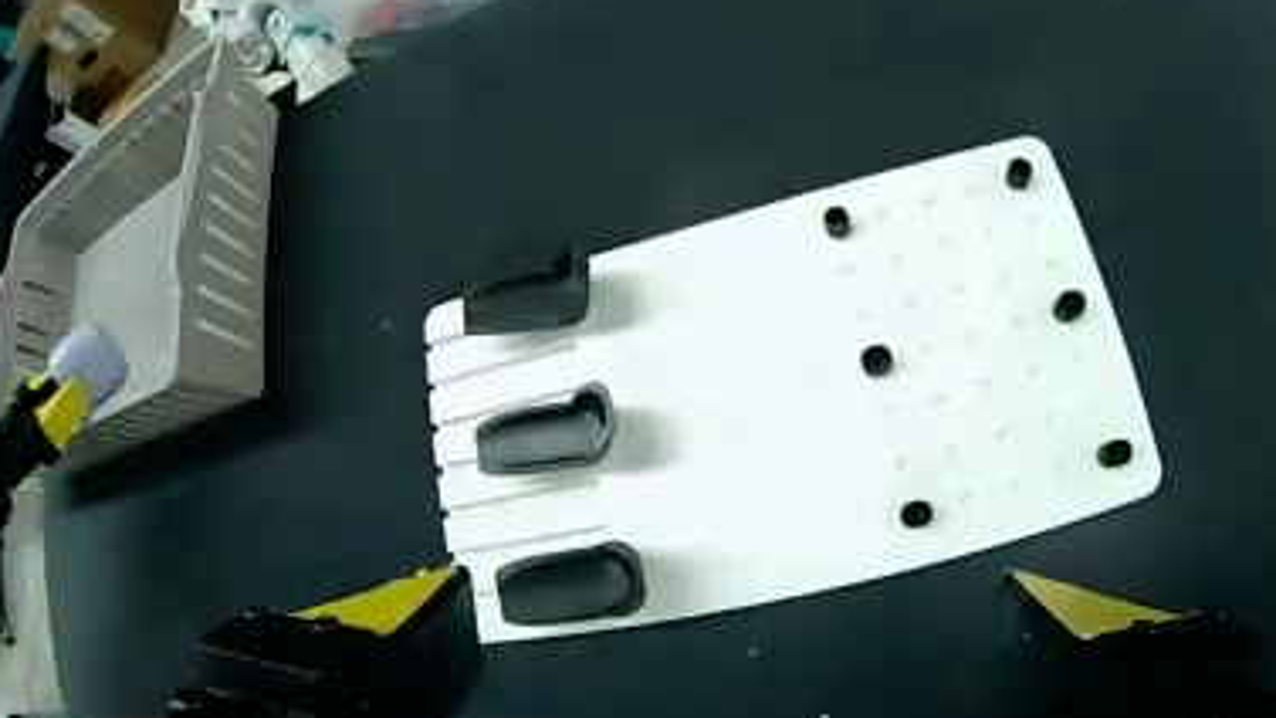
Measure the width of the board from the image.
I'd say 15.9 centimeters.

